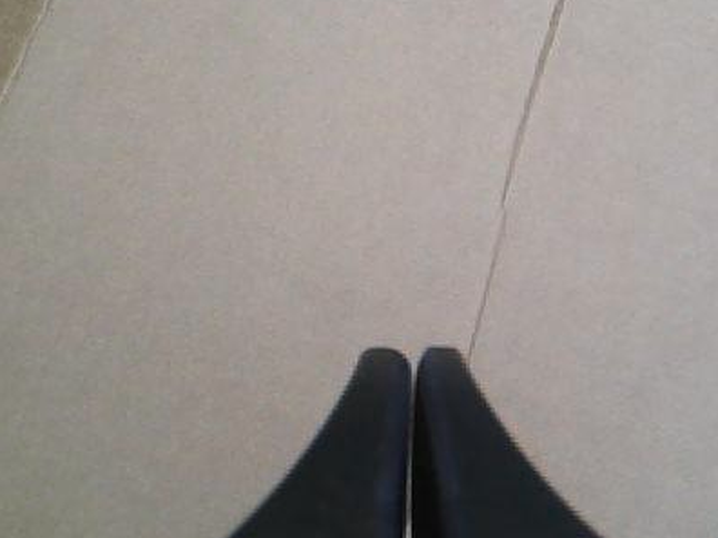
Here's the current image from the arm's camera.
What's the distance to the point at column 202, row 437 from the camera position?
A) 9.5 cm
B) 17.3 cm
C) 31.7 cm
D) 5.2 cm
C
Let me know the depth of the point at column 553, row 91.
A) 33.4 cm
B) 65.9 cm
A
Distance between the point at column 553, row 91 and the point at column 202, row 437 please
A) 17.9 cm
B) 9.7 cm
A
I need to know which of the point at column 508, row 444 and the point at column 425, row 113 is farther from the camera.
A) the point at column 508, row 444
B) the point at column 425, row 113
B
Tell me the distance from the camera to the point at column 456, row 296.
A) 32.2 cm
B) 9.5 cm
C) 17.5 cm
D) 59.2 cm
A
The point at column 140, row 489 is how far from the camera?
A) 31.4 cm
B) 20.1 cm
A
